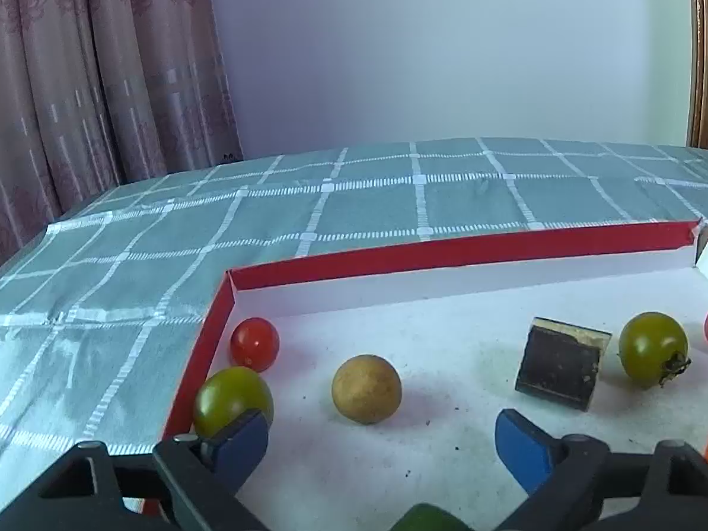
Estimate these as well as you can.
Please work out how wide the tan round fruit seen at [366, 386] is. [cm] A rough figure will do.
3 cm
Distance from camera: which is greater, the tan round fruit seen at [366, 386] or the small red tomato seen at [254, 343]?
the small red tomato
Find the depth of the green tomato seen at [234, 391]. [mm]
158 mm
